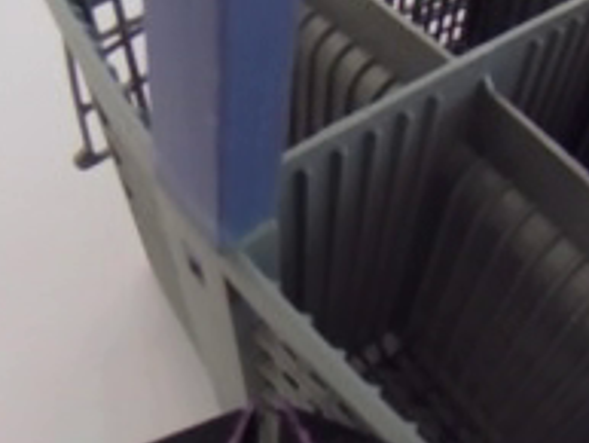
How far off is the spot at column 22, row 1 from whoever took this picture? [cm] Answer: approx. 32 cm
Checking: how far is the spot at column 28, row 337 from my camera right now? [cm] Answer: approx. 22 cm
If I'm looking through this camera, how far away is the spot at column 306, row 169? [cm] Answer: approx. 12 cm
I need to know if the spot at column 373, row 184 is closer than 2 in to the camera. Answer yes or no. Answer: no
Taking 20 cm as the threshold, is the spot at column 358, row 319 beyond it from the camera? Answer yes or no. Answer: no
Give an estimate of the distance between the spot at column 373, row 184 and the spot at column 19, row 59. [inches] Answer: approx. 9 in
